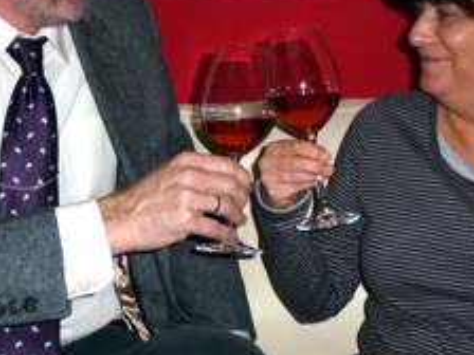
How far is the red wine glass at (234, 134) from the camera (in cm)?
109.0
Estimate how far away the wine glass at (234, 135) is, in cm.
109.0
